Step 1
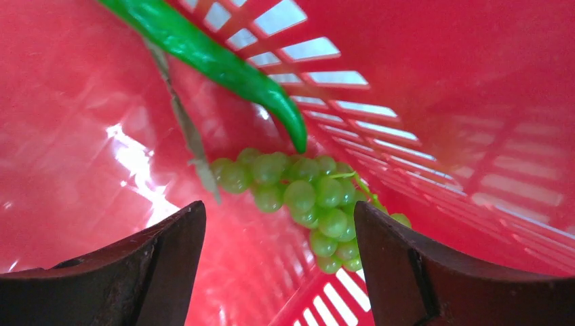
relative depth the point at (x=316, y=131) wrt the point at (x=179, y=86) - 2.9 centimetres.
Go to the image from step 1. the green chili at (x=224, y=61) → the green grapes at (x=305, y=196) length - 8.6 centimetres.
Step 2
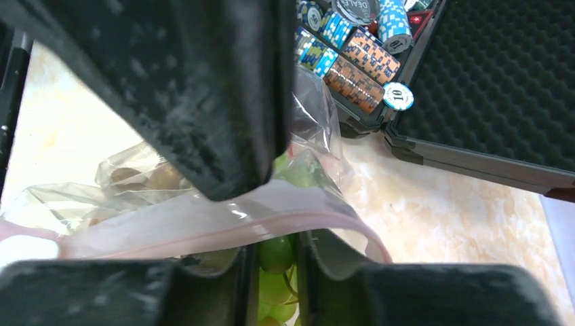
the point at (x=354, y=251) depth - 8.5 centimetres.
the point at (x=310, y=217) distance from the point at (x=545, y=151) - 31.1 centimetres.
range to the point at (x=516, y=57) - 37.2 centimetres.
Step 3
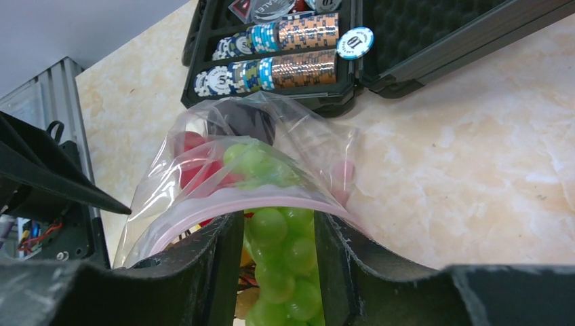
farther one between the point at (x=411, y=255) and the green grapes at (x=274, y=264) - The point at (x=411, y=255).
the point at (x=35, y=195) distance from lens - 35.3 centimetres.
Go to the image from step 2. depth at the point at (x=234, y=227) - 10.2 centimetres.
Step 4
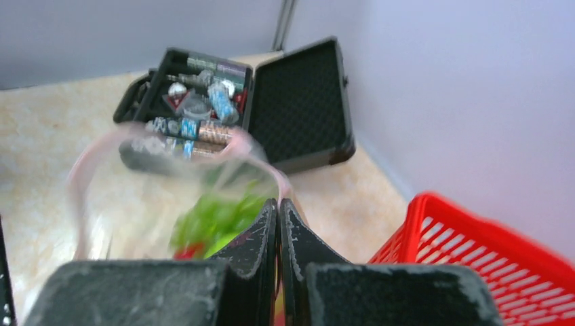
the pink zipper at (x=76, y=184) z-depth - 49.9 centimetres.
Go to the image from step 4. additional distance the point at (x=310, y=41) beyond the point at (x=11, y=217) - 38.5 centimetres.
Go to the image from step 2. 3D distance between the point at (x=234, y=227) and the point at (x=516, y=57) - 44.3 centimetres.
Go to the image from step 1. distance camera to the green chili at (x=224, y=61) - 15.9 centimetres.
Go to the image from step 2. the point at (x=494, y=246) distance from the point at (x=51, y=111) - 56.4 centimetres.
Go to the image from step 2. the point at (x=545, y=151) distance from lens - 29.0 centimetres.
